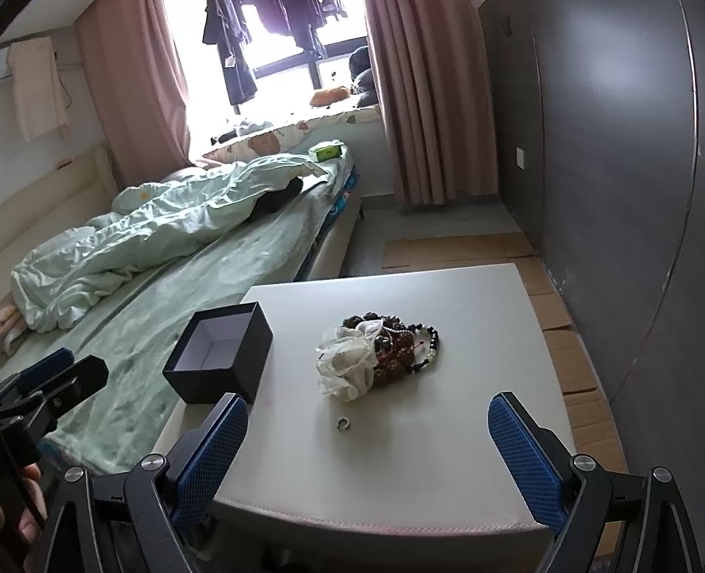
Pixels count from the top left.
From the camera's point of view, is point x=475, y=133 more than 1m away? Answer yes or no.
Yes

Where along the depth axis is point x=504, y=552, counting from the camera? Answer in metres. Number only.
0.174

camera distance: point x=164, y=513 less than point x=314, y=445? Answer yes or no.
Yes

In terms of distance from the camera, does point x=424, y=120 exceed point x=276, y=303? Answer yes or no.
Yes

